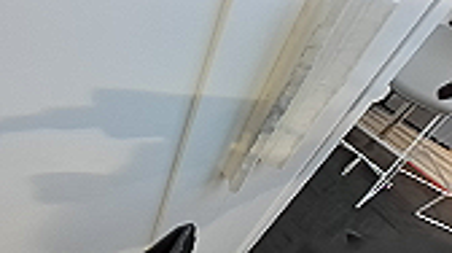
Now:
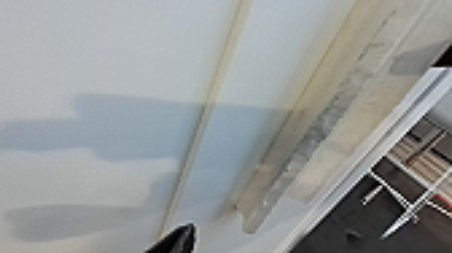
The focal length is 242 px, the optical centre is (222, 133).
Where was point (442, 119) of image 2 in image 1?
[410, 92]
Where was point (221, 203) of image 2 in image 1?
[209, 174]
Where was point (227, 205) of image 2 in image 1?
[214, 176]
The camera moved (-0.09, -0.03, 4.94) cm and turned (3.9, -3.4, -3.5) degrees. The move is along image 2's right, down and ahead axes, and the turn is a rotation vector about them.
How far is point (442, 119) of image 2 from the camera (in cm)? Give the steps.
Match in image 1: (410, 92)
Lens distortion: small
With the camera's turn undone = (410, 92) rotated by (-3.9, 3.4, 3.5) degrees = (434, 120)
Disparity in x = 434 - 442 = -8 px, too small to triangulate
Depth by eye ≈ 129.8 cm
